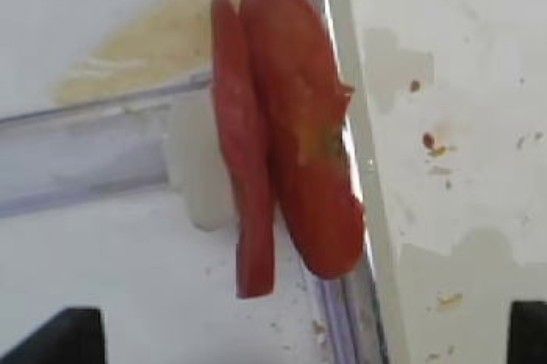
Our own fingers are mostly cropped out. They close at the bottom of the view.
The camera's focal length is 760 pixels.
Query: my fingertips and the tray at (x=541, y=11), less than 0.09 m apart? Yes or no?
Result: no
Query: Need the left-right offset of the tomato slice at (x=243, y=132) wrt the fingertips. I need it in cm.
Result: About 1.7 cm left.
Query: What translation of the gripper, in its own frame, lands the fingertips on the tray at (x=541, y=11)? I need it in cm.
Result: Go 7.9 cm right, 3.0 cm up and 15.2 cm forward.
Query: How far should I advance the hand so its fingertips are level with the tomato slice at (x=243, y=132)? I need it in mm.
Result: Approx. 104 mm.
